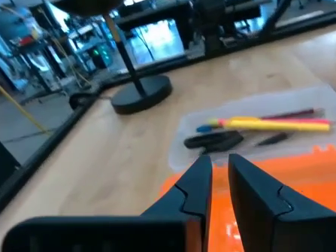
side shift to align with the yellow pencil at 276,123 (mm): 96 right
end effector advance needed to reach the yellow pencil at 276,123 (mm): 205
